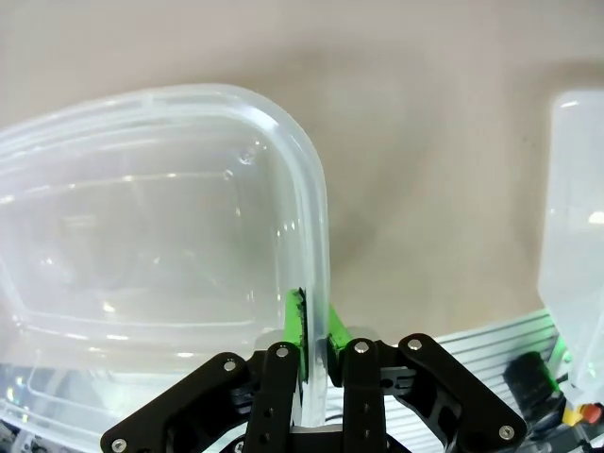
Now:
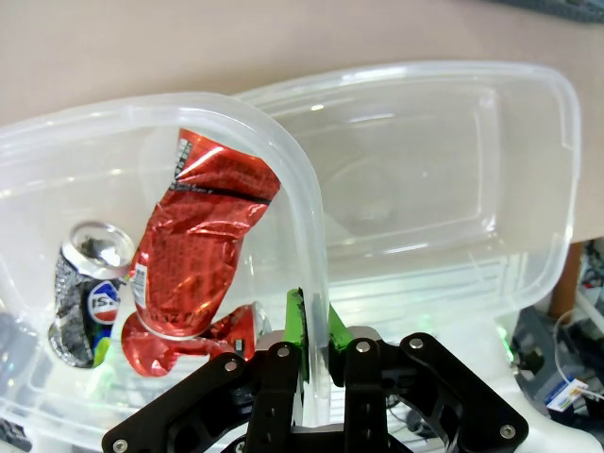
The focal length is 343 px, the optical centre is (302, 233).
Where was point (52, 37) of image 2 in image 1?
out of view
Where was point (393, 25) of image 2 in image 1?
out of view
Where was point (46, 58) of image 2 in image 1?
out of view
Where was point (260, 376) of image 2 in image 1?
on the gripper
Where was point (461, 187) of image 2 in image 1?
out of view
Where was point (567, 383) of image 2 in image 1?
out of view
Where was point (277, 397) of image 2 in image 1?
on the gripper
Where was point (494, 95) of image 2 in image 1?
out of view
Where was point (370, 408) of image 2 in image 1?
on the gripper
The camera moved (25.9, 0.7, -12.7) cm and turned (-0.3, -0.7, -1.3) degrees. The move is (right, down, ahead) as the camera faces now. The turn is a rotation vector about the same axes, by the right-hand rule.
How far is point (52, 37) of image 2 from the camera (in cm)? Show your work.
In image 1: out of view, so can't triangulate
Depth by eye ≈ 24.2 cm
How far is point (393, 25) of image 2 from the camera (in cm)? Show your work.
In image 1: out of view, so can't triangulate
Depth by eye ≈ 24.9 cm
